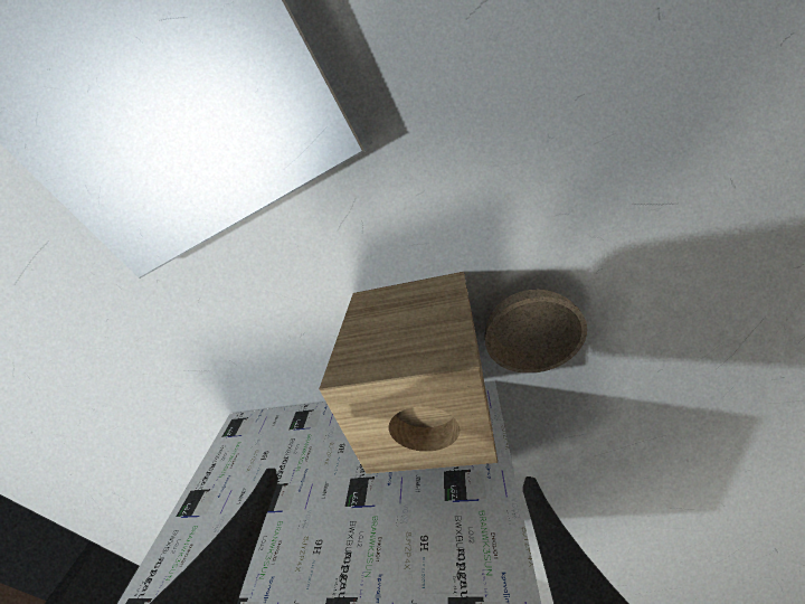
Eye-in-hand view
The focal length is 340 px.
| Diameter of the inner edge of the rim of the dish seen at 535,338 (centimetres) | 4.8 |
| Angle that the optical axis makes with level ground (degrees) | 56 |
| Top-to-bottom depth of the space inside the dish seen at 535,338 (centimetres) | 1.3 |
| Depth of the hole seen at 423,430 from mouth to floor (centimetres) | 1.3 |
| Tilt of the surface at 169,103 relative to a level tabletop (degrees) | 0 |
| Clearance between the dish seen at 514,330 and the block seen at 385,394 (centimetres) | 0.4 |
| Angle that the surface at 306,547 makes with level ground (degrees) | 90 |
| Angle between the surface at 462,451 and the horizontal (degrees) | 0 |
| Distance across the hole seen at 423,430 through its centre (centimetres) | 3.1 |
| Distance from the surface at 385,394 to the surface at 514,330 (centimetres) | 10.0 |
